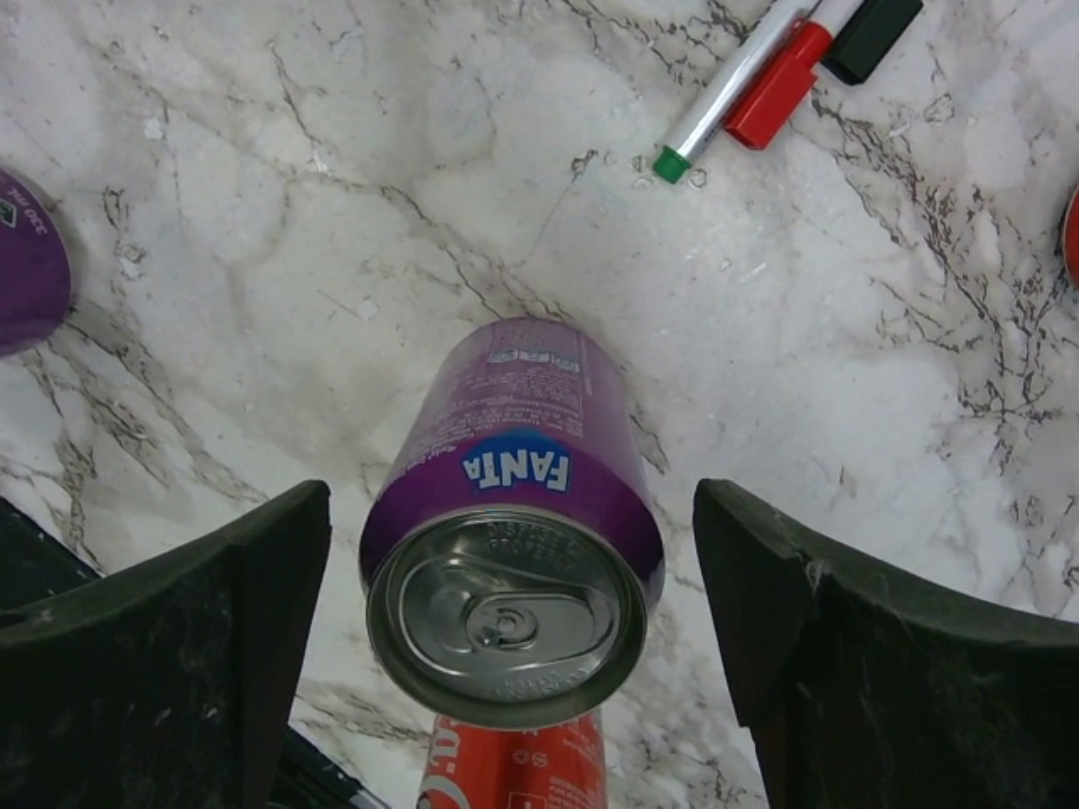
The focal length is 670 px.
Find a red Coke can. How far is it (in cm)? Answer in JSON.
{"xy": [548, 767], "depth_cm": 20.9}
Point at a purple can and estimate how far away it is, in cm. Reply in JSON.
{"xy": [511, 548], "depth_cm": 12.1}
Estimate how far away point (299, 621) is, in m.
0.127
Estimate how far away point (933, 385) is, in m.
0.227
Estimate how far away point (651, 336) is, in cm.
22.3
